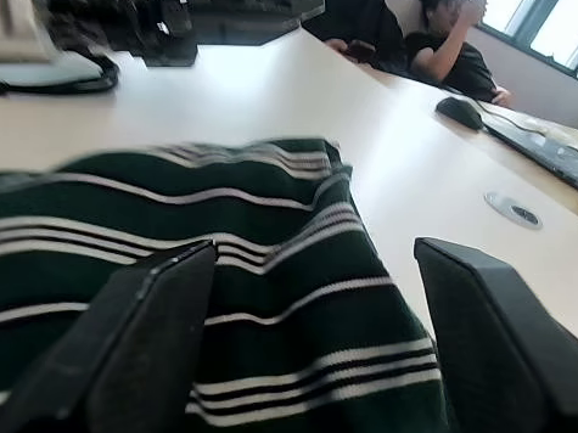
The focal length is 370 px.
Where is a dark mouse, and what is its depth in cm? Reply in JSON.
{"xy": [460, 110], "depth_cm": 67.0}
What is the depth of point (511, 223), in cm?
32.9
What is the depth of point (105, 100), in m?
0.255
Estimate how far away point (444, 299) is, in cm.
8.2
